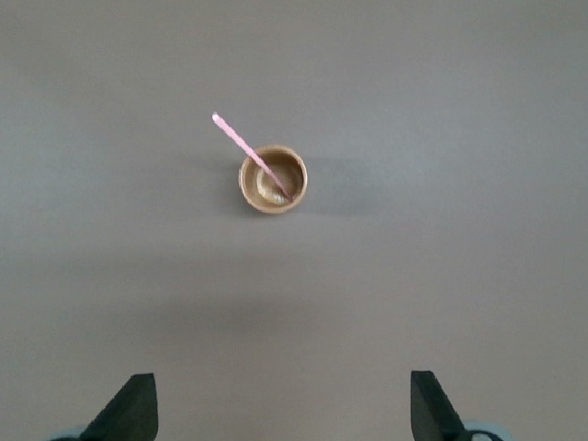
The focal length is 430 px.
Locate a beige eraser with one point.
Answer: not visible
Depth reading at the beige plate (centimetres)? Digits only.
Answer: not in view
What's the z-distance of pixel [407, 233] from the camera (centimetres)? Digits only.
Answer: 64.0
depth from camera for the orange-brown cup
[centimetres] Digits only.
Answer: 58.3
